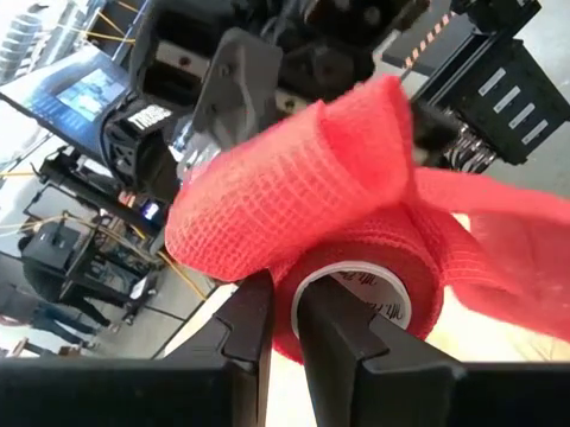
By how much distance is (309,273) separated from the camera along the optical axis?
8.9 centimetres

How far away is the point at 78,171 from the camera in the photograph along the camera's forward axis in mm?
1111

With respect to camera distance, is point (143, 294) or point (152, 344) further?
point (143, 294)

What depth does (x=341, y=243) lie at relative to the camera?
8.7cm

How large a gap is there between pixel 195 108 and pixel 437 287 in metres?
0.154

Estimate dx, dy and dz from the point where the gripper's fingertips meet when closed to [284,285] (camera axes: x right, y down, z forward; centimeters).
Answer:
(-0.1, -0.3, -1.8)

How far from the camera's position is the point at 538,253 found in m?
0.108

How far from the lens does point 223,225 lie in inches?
3.38

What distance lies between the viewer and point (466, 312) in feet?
1.412

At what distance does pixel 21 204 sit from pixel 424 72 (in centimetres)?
412.7

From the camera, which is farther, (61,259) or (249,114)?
(61,259)

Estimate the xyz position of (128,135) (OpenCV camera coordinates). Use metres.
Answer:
(-0.182, -0.091, 0.433)

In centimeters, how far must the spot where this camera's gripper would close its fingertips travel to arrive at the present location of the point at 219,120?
12.0

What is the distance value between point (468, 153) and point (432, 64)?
1953 millimetres

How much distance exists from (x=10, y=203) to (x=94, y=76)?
3.667 meters

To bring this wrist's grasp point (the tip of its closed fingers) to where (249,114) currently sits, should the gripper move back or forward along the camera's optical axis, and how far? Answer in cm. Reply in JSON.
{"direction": "forward", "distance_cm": 6.9}

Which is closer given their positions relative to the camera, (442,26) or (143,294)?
(442,26)

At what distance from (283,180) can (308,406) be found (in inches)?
20.73

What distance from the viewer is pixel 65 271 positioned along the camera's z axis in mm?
3541

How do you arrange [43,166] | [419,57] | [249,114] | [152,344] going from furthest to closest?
[152,344], [419,57], [43,166], [249,114]

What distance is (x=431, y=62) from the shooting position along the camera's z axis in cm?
242.4

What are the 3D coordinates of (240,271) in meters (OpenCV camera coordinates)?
(-0.011, 0.014, 0.094)

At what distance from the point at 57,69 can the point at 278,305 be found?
1.259 meters

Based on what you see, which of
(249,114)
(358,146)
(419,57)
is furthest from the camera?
(419,57)

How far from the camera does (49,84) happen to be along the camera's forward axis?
98.4cm

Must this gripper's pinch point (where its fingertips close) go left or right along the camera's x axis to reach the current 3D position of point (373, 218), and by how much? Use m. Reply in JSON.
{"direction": "right", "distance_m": 0.019}

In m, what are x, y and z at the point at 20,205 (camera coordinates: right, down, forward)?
(-2.907, -0.086, 3.974)
